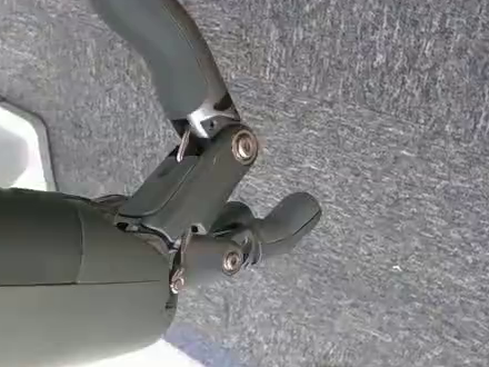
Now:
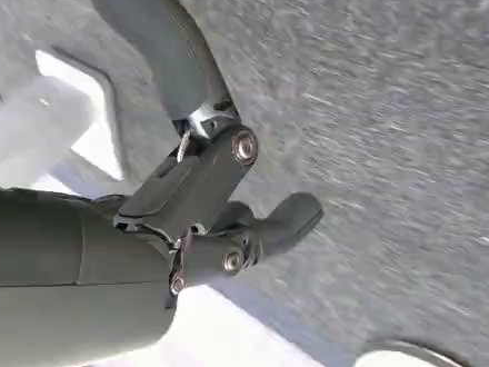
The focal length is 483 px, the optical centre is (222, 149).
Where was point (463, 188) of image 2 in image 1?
[374, 221]
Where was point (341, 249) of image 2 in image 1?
[270, 283]
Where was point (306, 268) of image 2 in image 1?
[238, 304]
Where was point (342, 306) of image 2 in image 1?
[274, 339]
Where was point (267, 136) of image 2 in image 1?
hidden
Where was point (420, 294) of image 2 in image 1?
[343, 322]
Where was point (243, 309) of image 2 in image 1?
[180, 350]
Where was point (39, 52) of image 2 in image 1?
out of view
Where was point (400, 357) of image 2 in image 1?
out of view
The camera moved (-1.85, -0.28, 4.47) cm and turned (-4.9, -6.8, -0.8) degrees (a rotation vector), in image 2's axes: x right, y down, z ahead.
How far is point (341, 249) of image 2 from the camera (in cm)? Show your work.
Same point in image 1: (270, 283)
Lens distortion: small
With the camera's turn undone = (270, 283) rotated by (4.9, 6.8, 0.8) degrees = (326, 243)
Shift in x = 326 - 341 = -15 px
Pixels from centre = 326 - 222 = 104 px
Depth = (focal length * move right - pixels from centre * move ahead) / shift = (483 * (-1.85) - 104 * 4.47) / (-15) = (-893.55 - 464.88) / (-15) = -1358.43 / (-15) = 90.6 cm
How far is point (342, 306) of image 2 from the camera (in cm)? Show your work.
Same point in image 1: (274, 339)
Lens distortion: small
With the camera's turn undone = (274, 339) rotated by (4.9, 6.8, 0.8) degrees = (328, 297)
Shift in x = 328 - 342 = -14 px
Pixels from centre = 328 - 222 = 106 px
Depth = (focal length * move right - pixels from centre * move ahead) / shift = (483 * (-1.85) - 106 * 4.47) / (-14) = (-893.55 - 473.82) / (-14) = -1367.37 / (-14) = 97.7 cm
